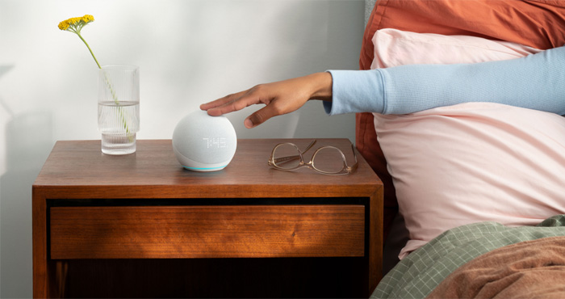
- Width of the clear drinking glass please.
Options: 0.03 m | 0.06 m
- 0.06 m
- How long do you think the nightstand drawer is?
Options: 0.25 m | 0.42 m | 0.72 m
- 0.42 m
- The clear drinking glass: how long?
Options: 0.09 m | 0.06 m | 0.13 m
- 0.13 m
